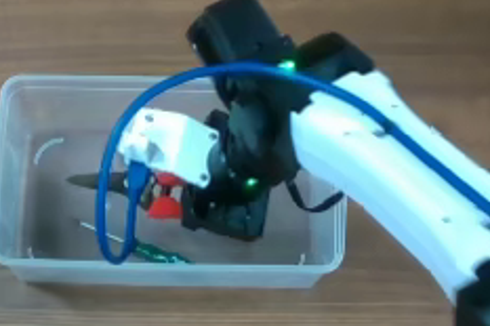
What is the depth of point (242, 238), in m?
0.779
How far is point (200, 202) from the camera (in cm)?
76.8
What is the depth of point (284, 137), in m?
0.629
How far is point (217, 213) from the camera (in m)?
0.770
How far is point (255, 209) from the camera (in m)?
0.786
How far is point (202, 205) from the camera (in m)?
0.768
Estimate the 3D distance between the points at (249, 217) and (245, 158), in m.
0.068
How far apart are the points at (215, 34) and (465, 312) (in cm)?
31.7
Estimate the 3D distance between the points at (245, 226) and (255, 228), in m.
0.009
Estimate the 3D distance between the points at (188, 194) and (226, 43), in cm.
14.6
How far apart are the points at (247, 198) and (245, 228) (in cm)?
2.4
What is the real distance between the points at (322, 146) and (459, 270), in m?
0.136
